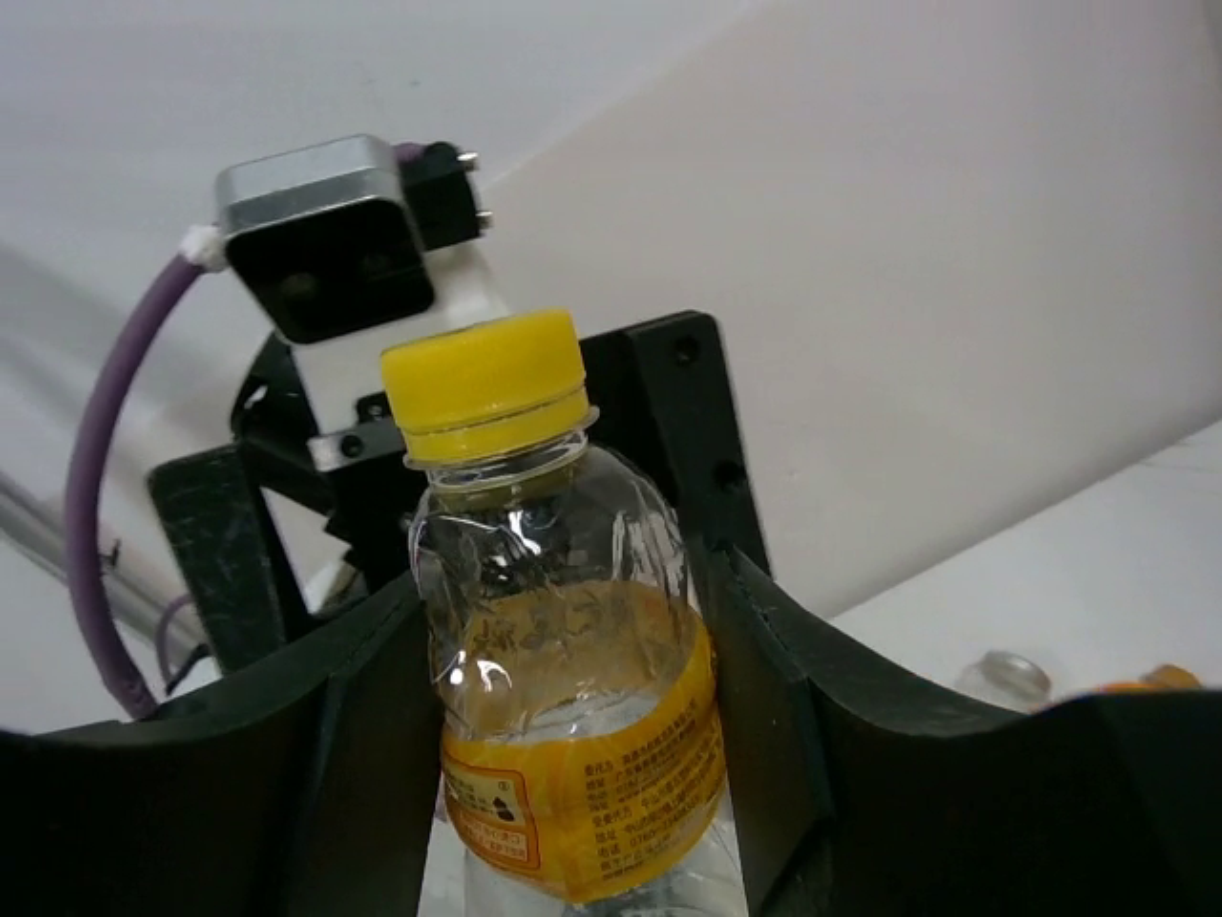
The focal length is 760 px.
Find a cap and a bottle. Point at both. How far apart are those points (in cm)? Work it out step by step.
Cap: at (489, 390), depth ~ 10.8 cm
Bottle: at (583, 755), depth ~ 10.4 cm
Gap across the image ~ 5.3 cm
Depth gap = 10.8 - 10.4 = 0.4 cm
Distance = sqrt(gap across the image**2 + depth gap**2) = sqrt(5.3**2 + 0.4**2) = 5.3 cm
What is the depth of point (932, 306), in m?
0.671
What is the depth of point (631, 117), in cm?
58.9
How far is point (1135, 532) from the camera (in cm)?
67.9
